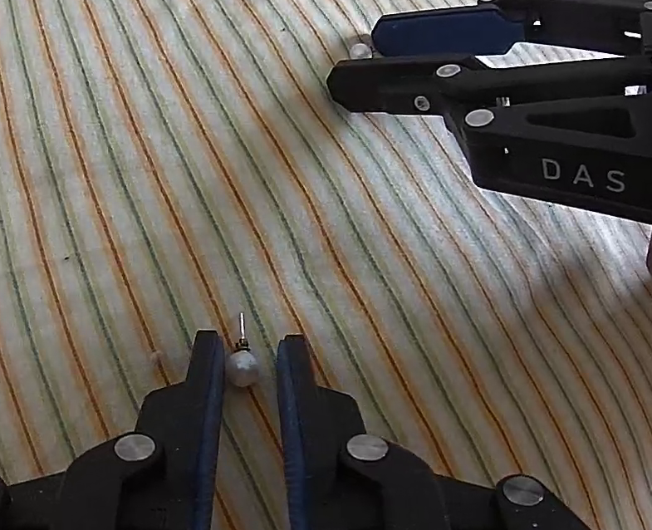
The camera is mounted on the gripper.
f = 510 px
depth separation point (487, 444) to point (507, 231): 3.1cm
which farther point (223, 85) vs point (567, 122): point (223, 85)
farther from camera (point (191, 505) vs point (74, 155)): point (74, 155)
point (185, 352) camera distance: 12.3cm
